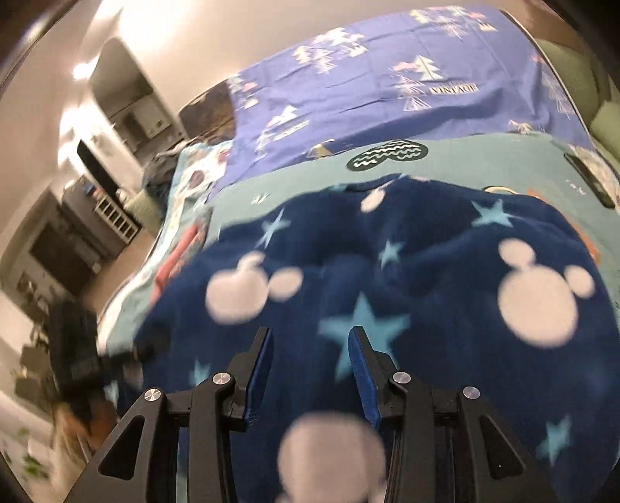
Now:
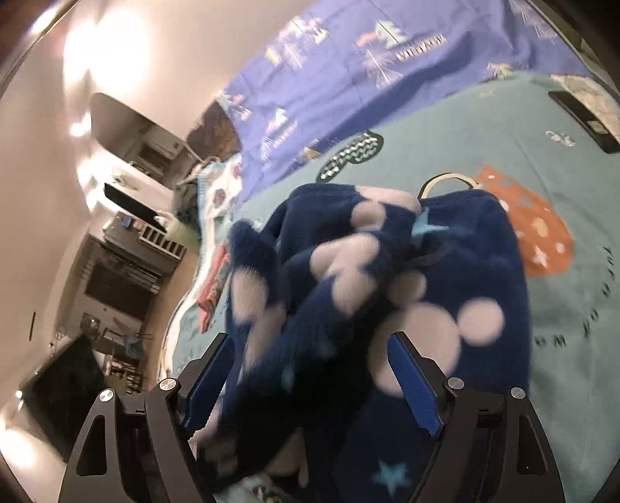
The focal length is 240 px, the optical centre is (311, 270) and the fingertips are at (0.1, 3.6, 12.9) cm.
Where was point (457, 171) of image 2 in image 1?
[508, 187]
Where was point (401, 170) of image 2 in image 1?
[453, 174]
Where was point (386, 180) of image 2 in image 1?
[444, 178]
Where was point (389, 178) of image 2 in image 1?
[445, 177]
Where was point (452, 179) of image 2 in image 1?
[506, 191]
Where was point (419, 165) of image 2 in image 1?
[468, 175]
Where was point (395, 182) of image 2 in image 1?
[454, 181]
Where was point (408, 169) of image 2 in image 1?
[459, 175]
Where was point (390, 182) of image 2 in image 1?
[450, 180]
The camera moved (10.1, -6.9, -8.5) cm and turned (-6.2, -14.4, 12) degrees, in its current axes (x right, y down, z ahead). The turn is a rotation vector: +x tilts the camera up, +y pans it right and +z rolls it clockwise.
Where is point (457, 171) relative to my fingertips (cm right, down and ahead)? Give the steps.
In image 1: (508, 187)
Lens distortion: too large to triangulate
Depth by eye ≈ 22.2 cm
Right of the camera ≈ 16.9 cm
Down from the camera ≈ -11.4 cm
From the fingertips = (right, down, depth) - fingertips = (16.9, -11.4, 22.2) - (0.1, 3.6, 12.9) = (16.8, -15.0, 9.3) cm
Between the fingers? no
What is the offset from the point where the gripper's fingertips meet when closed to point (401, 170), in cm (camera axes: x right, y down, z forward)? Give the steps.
In image 1: (453, 174)
Lens distortion: too large to triangulate
Depth by eye ≈ 28.7 cm
Right of the camera ≈ 12.1 cm
Down from the camera ≈ -13.6 cm
From the fingertips = (right, down, depth) - fingertips = (12.1, -13.6, 28.7) - (0.1, 3.6, 12.9) = (12.0, -17.2, 15.8) cm
Between the fingers? no
